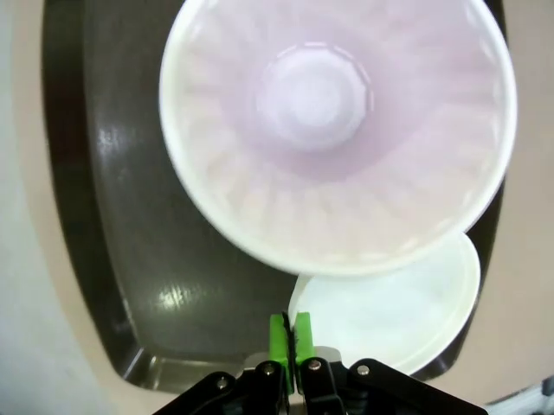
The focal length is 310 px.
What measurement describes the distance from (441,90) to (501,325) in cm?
25.9

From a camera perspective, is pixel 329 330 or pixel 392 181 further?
pixel 329 330

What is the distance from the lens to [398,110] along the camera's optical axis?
0.136 metres

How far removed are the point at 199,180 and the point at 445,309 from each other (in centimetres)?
14.8

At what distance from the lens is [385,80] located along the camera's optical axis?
0.479 feet

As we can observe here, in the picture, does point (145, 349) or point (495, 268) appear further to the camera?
point (145, 349)

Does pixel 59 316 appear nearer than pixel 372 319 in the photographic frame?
No

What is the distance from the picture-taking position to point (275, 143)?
17.8 centimetres

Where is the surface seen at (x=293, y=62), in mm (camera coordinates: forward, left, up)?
(166, -9, 86)

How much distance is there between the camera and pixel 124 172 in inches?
7.55

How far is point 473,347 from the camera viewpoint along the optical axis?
9.55 inches

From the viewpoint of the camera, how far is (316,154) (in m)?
0.178

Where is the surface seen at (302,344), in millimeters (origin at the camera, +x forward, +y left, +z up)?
(111, -10, -50)

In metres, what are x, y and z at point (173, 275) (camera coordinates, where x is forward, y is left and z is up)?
(0.216, 0.075, -0.046)

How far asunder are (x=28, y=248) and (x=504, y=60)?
332 mm

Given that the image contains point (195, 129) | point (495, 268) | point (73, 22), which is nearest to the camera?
point (195, 129)

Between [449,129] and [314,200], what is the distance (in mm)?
57

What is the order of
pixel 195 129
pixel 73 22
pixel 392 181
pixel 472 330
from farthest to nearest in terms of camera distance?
pixel 472 330
pixel 73 22
pixel 392 181
pixel 195 129

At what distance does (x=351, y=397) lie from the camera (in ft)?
0.284

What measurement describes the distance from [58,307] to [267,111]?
268 millimetres

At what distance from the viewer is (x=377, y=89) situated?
0.158 meters

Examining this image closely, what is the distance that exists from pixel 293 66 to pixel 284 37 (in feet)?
0.060

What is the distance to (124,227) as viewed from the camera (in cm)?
20.5
